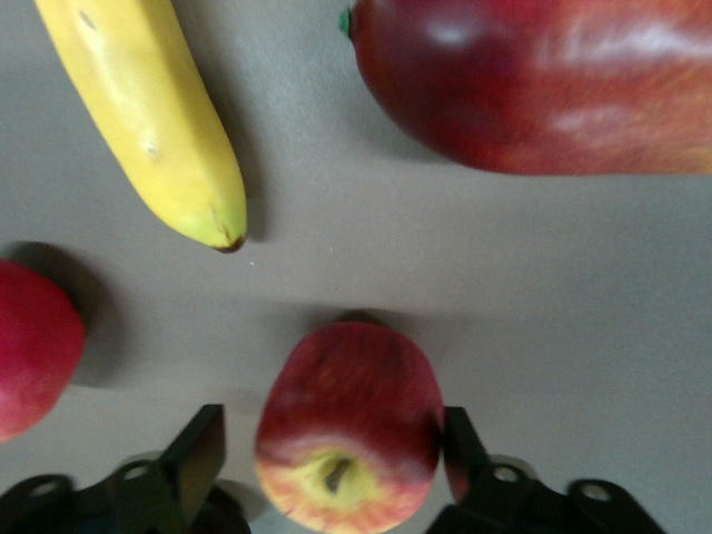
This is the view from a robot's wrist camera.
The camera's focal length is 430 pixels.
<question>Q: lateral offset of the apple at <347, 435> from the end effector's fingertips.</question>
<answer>0.7 centimeters right</answer>
